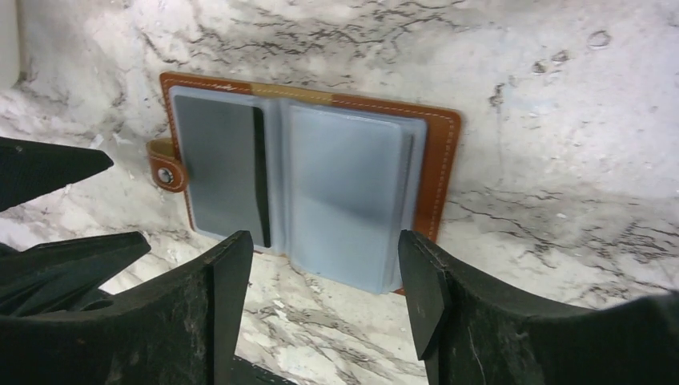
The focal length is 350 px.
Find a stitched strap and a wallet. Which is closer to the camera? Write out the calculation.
Stitched strap: pixel (168, 170), depth ≈ 19.6 cm
Wallet: pixel (310, 168), depth ≈ 16.9 cm
Comparison: 16.9 < 19.6
Closer: wallet
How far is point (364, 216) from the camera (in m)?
0.169
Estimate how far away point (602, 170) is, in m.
0.134
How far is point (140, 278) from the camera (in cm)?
30.3
